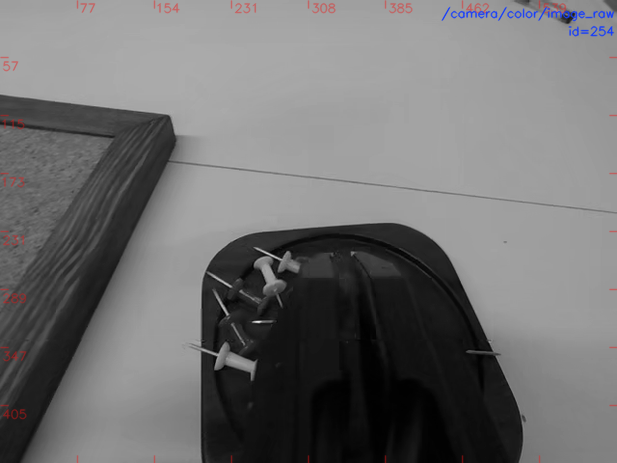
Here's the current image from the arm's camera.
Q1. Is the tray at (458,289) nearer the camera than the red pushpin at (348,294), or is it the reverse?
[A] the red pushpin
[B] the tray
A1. A

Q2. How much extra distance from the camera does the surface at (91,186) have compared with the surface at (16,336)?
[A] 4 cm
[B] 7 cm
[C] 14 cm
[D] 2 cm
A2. A

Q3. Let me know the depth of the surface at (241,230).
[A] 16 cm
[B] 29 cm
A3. A

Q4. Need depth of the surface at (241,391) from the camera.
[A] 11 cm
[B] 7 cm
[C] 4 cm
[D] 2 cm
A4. A

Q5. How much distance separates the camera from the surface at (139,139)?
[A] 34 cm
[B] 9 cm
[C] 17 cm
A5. C

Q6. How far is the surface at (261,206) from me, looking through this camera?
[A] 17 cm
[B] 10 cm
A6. A

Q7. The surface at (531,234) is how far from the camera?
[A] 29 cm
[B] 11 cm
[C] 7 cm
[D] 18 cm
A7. D

